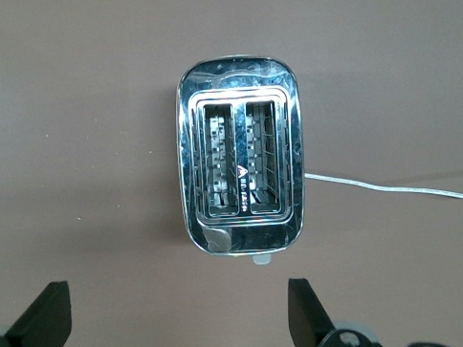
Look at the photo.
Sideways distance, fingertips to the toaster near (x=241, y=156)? Roughly 6.0 cm to the right for the toaster near (x=241, y=156).
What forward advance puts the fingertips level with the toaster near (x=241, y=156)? Roughly 30.1 cm.
